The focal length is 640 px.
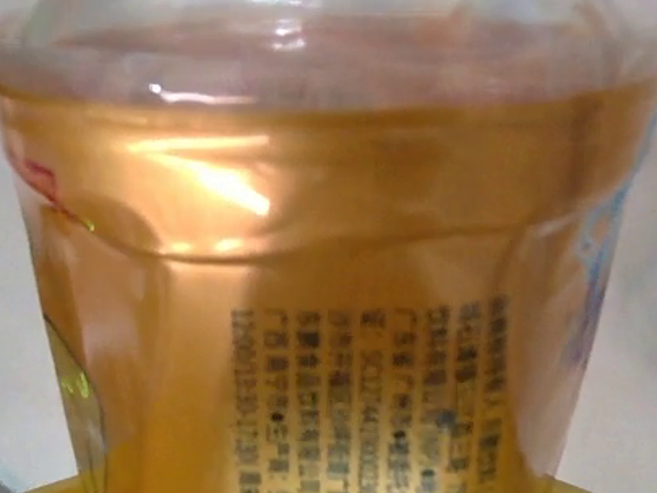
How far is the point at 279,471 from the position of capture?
0.041 meters

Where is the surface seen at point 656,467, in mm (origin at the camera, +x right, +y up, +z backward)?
(169, -114, -328)

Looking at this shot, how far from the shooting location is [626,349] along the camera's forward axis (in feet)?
1.099

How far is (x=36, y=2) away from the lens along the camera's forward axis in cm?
40.9

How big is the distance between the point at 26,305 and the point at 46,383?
0.051 metres

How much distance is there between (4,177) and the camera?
403mm

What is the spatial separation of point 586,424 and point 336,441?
334mm

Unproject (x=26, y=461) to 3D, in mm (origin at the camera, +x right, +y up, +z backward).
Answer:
(-189, -135, -385)

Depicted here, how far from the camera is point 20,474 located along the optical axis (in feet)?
1.265

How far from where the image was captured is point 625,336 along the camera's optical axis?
1.101 feet

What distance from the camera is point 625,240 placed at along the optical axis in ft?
1.114

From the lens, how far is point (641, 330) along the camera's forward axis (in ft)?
1.099

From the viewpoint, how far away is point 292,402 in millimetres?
42

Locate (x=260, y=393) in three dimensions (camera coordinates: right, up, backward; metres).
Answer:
(-0.005, -0.010, -0.042)
